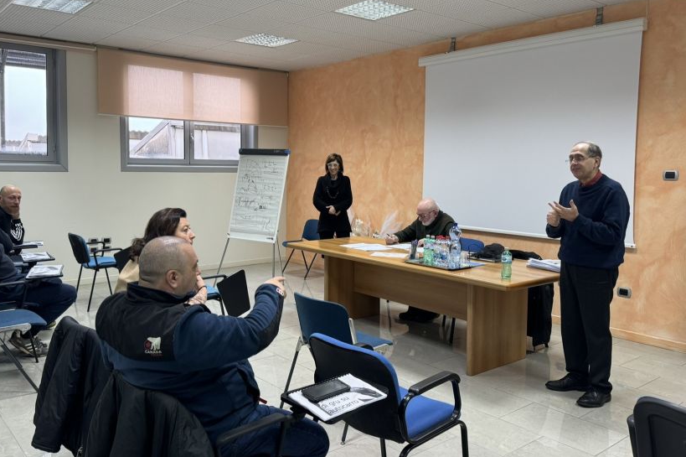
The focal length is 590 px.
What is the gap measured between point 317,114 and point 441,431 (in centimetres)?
642

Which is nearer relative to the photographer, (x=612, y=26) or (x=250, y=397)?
(x=250, y=397)

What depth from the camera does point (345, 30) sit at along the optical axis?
6087mm

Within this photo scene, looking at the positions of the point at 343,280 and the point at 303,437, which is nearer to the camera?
the point at 303,437

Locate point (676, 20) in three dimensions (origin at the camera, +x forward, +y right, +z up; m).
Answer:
(4.76, 2.63, 1.65)

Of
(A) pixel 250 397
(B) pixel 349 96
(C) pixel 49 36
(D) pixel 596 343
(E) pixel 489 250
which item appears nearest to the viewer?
(A) pixel 250 397

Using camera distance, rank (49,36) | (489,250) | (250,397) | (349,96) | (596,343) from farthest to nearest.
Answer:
(349,96)
(49,36)
(489,250)
(596,343)
(250,397)

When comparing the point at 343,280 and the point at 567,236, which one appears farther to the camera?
the point at 343,280

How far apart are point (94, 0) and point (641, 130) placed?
15.6 ft

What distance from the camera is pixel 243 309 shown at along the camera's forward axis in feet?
9.46

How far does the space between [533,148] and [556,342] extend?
6.05 ft

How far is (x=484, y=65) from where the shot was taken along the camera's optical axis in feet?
19.9

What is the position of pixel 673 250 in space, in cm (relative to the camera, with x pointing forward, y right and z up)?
(490, 267, -17)

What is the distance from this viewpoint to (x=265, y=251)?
28.7ft

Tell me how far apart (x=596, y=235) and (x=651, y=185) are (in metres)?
1.93

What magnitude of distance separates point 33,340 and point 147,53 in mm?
4111

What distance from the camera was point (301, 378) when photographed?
4046 mm

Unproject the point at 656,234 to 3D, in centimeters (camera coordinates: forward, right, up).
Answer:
(500, 259, -5)

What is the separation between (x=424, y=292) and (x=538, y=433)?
1.65m

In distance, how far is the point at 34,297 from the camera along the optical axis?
4.40 meters

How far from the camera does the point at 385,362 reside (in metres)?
2.15

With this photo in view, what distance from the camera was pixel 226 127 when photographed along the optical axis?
27.6 feet

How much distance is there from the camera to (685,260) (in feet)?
15.9
